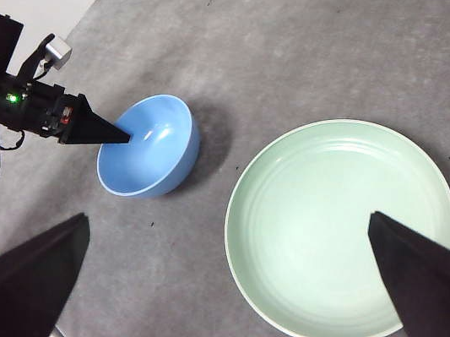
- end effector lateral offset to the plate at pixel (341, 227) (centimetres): right 10.2
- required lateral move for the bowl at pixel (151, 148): left
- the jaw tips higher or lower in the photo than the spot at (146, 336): higher
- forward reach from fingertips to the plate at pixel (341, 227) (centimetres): 18.7
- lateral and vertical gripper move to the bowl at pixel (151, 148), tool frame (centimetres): left 10.2, then down 12.8
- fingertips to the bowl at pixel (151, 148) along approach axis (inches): 14.0
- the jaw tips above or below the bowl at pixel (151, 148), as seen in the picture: below
